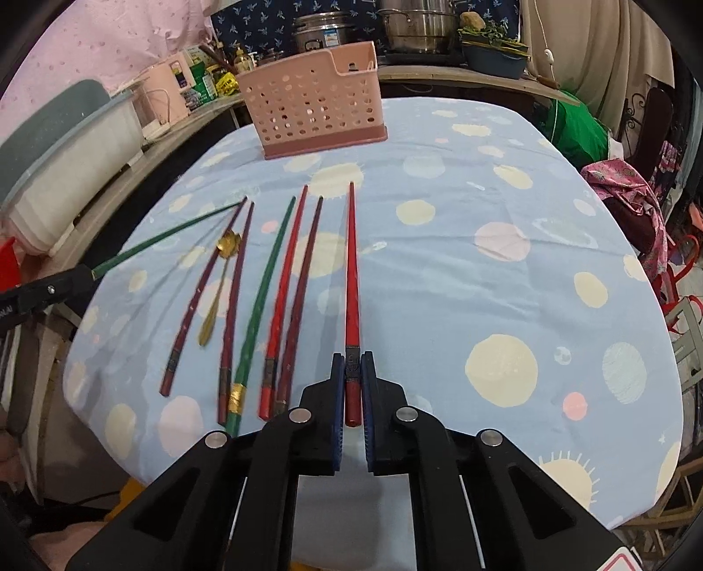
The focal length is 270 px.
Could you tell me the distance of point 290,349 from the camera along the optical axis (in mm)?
171

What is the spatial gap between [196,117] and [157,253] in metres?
0.529

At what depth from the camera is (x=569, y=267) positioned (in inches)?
6.67

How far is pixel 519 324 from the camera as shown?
0.154 metres

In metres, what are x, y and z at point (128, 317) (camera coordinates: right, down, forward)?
(-0.247, 0.025, 0.223)

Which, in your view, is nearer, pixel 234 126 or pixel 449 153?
pixel 449 153

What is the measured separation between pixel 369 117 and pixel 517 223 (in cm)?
23.7

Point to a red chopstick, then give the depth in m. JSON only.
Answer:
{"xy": [351, 264], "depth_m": 0.186}

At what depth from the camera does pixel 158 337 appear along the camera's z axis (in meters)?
0.200

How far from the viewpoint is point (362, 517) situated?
0.352 feet

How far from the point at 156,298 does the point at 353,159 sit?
27.6cm

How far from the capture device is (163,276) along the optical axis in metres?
0.248

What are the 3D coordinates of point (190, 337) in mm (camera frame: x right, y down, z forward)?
(-134, 34, 194)

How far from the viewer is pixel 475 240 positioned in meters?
0.200

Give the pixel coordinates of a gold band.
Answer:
(237, 398)

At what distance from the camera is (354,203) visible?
0.249 metres

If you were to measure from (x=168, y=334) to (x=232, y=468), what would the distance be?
0.197 m

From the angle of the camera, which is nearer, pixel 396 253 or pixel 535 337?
pixel 535 337

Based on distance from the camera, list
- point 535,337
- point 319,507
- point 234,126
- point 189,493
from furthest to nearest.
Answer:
point 234,126 > point 535,337 > point 319,507 > point 189,493

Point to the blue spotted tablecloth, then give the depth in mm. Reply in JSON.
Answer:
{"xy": [483, 211], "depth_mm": 217}
